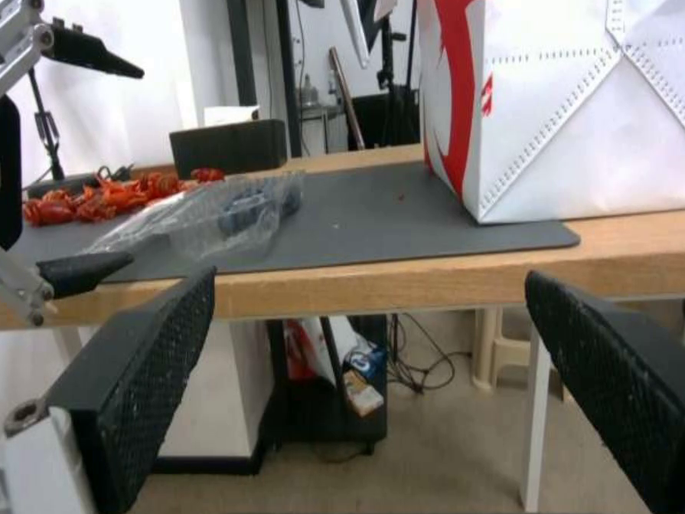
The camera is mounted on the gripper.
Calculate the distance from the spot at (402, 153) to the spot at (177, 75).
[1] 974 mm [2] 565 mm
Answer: 2
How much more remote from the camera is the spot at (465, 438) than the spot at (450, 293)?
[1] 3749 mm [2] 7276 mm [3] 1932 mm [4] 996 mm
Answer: 4
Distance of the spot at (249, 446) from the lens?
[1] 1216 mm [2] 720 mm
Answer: 1
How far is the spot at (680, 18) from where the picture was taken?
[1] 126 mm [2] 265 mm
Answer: 2
